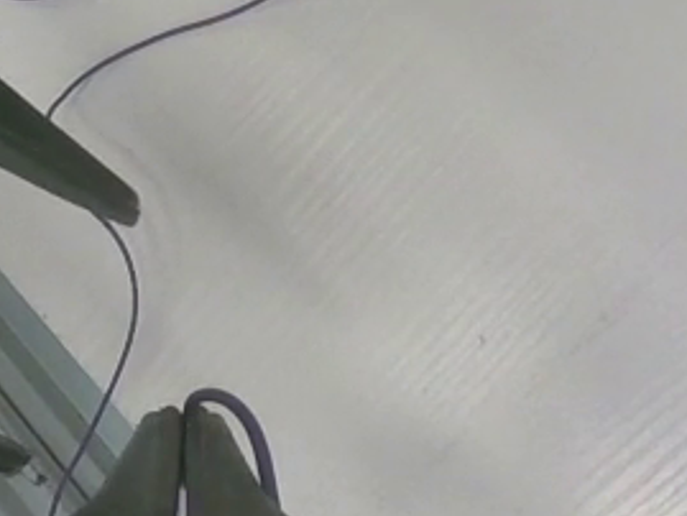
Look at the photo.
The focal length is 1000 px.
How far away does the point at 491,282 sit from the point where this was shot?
12.5 inches

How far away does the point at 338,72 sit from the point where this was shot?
13.2 inches

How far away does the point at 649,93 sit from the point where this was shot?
12.5 inches

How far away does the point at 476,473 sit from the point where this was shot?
12.2 inches

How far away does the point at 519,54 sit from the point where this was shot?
12.8 inches

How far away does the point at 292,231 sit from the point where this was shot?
13.0 inches

